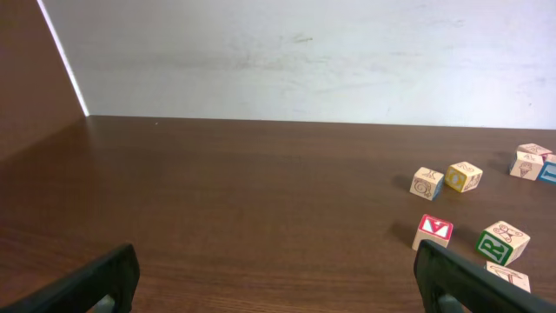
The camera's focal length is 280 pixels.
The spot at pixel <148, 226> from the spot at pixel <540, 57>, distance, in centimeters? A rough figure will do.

71 cm

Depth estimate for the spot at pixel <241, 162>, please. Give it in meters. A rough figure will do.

0.48 m

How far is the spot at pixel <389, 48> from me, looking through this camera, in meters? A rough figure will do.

0.53 m

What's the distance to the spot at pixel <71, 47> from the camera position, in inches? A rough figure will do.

23 in

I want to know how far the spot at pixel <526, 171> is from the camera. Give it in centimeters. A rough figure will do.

42 cm

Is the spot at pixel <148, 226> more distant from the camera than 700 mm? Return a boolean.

false

